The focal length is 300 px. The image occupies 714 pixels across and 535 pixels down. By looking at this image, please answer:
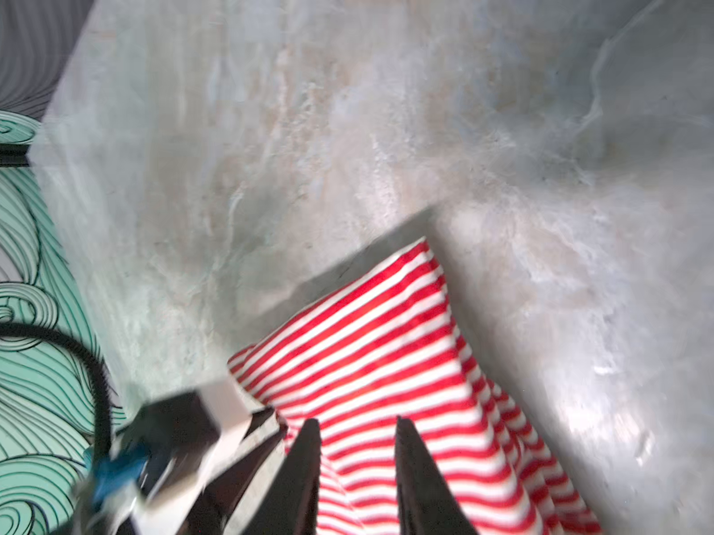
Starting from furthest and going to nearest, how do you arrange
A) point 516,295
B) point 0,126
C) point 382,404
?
1. point 0,126
2. point 382,404
3. point 516,295

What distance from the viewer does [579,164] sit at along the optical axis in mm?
116

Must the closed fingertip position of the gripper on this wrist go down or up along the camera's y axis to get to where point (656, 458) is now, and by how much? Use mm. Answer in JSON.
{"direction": "down", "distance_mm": 26}

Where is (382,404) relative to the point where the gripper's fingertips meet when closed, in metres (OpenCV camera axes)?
(0.015, 0.021, 0.070)

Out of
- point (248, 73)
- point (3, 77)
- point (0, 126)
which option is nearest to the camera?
point (248, 73)

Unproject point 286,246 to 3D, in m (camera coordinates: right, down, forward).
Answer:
(-0.051, -0.014, 0.218)

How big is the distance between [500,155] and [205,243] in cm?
24.8

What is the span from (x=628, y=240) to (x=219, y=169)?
0.829ft

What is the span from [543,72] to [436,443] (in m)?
0.154

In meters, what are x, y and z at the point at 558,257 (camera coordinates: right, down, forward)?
(0.085, -0.004, 0.128)

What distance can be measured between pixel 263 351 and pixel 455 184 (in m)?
0.163

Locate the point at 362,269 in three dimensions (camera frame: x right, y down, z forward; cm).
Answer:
(0.3, 0.1, 18.6)

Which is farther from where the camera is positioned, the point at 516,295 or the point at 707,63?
the point at 516,295

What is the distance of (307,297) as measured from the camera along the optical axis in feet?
0.717

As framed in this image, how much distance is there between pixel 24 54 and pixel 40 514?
0.670m

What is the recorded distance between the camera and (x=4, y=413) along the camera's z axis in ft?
1.642

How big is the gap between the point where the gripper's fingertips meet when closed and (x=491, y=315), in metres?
0.091

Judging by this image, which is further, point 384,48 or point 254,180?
point 254,180

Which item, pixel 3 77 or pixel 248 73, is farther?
pixel 3 77

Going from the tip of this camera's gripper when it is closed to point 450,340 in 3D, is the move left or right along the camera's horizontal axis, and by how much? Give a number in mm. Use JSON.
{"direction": "right", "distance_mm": 43}

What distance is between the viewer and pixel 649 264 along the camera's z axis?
11.3 cm

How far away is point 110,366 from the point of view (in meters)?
0.558

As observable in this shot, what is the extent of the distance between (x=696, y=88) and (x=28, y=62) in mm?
599

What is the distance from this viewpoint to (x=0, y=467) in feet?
1.615

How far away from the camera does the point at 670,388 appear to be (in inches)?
4.67

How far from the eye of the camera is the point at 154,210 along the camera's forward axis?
31.3cm

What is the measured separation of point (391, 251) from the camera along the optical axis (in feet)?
0.562
